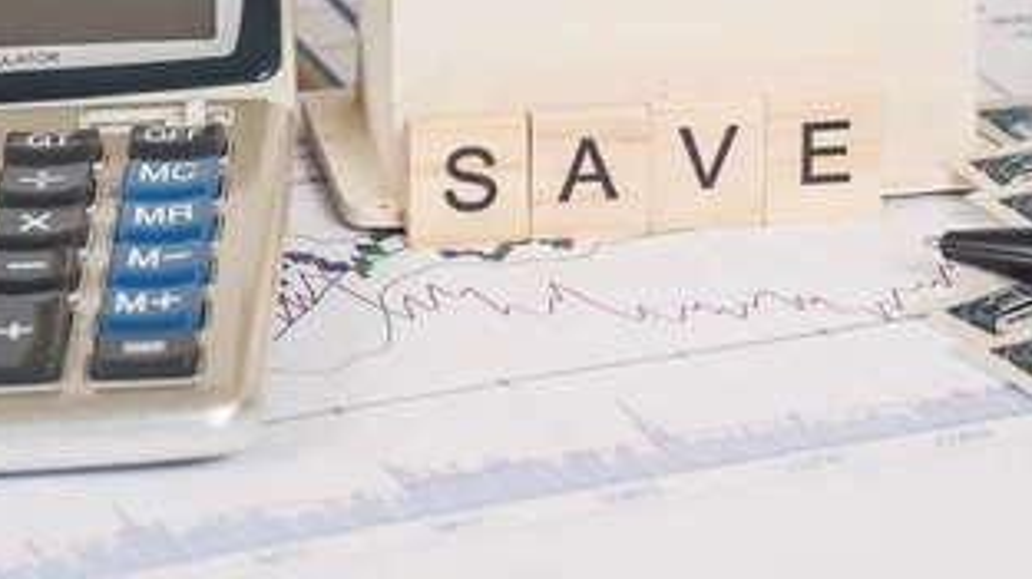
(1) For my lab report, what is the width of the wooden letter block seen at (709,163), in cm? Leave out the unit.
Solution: 1.9
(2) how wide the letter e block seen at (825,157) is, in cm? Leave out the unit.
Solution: 1.9
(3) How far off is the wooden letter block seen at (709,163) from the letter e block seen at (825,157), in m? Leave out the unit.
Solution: 0.019
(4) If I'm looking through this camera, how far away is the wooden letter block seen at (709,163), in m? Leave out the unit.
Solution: 0.799
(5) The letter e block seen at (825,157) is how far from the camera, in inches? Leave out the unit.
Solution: 31.6
